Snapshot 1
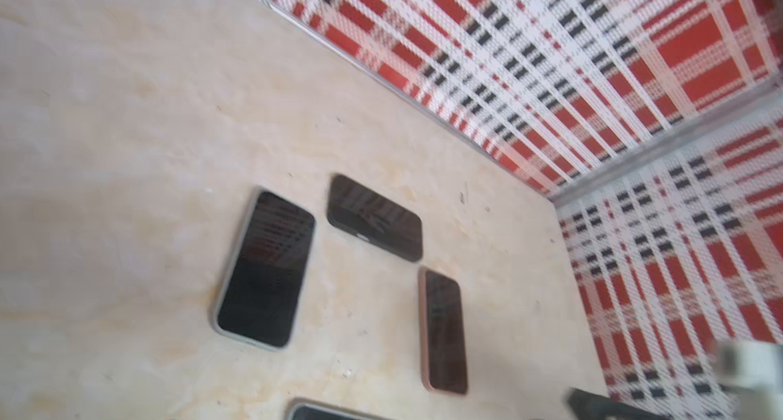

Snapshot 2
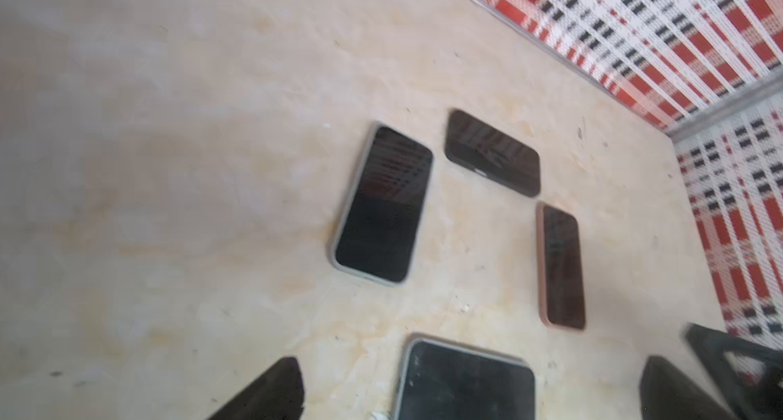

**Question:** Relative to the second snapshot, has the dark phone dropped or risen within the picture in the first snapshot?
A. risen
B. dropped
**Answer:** B

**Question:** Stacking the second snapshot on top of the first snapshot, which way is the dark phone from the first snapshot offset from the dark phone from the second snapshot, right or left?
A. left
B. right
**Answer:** A

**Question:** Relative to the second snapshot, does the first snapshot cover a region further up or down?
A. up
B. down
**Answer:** A

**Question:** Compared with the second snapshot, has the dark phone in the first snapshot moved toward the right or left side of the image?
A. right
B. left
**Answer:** B

